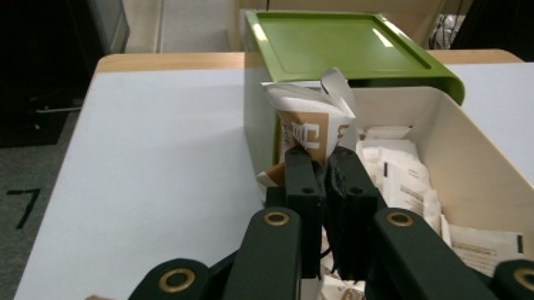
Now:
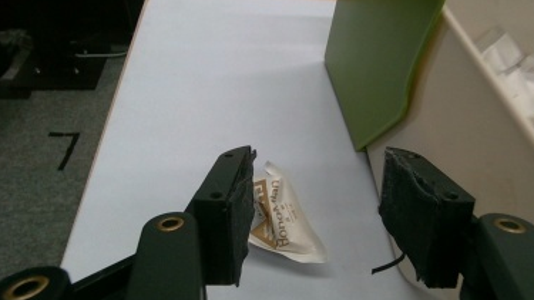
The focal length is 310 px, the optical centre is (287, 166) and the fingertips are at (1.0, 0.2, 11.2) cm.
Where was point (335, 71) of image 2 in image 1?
[249, 137]
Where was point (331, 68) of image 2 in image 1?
[247, 134]
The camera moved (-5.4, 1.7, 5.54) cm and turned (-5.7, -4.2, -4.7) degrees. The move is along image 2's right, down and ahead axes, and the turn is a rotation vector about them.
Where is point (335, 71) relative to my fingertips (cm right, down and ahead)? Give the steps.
Match in image 1: (249, 137)
Lens distortion: small
With the camera's turn undone = (249, 137) rotated by (5.7, 4.2, 4.7) degrees = (275, 104)
Parallax in x = 275 - 335 = -60 px
Pixels from centre = 275 - 287 = -12 px
Depth = (focal length * move right - pixels from centre * move ahead) / parallax = (310 * (-5.4) - (-12) * 5.54) / (-60) = (-1674 - (-66.48)) / (-60) = -1607.52 / (-60) = 26.8 cm
Right of the camera = (x - centre x) * depth / focal length = (335 - 287) * 26.8 / 310 = 4.1 cm
Down from the camera = (y - centre y) * depth / focal length = (71 - 166) * 26.8 / 310 = -8.2 cm
From the fingertips = (right, down, depth) - fingertips = (4.1, -8.2, 26.8) - (1.0, 0.2, 11.2) = (3.1, -8.4, 15.6) cm
Would the fingertips close on that exact spot? no
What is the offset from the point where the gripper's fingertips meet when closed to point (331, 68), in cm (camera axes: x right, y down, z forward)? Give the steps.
Match in image 1: (247, 134)
Lens distortion: small
With the camera's turn undone = (247, 134) rotated by (5.7, 4.2, 4.7) degrees = (274, 100)
Parallax in x = 274 - 331 = -57 px
Pixels from centre = 274 - 287 = -13 px
Depth = (focal length * move right - pixels from centre * move ahead) / parallax = (310 * (-5.4) - (-13) * 5.54) / (-57) = (-1674 - (-72.02)) / (-57) = -1601.98 / (-57) = 28.1 cm
Right of the camera = (x - centre x) * depth / focal length = (331 - 287) * 28.1 / 310 = 4.0 cm
Down from the camera = (y - centre y) * depth / focal length = (68 - 166) * 28.1 / 310 = -8.9 cm
From the fingertips = (right, down, depth) - fingertips = (4.0, -8.9, 28.1) - (1.0, 0.2, 11.2) = (3.0, -9.1, 16.9) cm
Would the fingertips close on that exact spot? no
